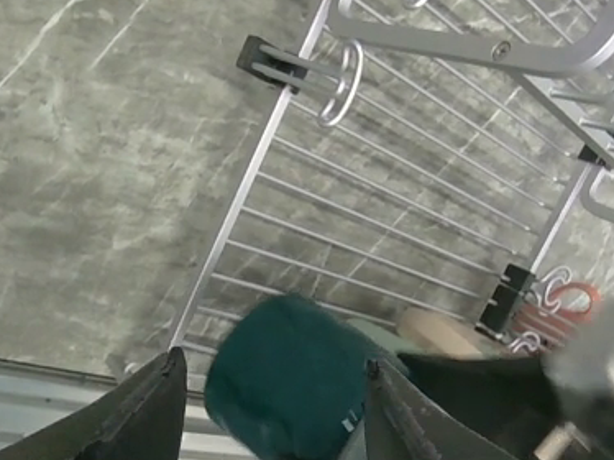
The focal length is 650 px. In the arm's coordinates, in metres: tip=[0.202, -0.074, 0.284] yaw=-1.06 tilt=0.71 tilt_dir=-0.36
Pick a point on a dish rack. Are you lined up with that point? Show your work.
Dish rack: pixel (496, 66)
Where the gripper would land if lowered straight down: (22, 141)
Error right in the picture ≈ 0.141 m
Error up in the picture ≈ 0.053 m
Picture right, in the arm's axes = (cos(yaw), sin(yaw)) = (cos(-1.06), sin(-1.06)) = (0.489, -0.872)
Picture up, in the arm's axes = (-sin(yaw), cos(yaw)) = (0.872, 0.489)
Move = error right × picture right + error up × picture up = 0.141 × (0.489, -0.872) + 0.053 × (0.872, 0.489) = (0.115, -0.097) m
Goal = tip + move = (0.202, -0.074) + (0.115, -0.097) = (0.317, -0.171) m
Length of the move = √(0.115² + (-0.097)²) = 0.150 m
Lined up (within 0.02 m)? 0.150 ≥ 0.02, so no
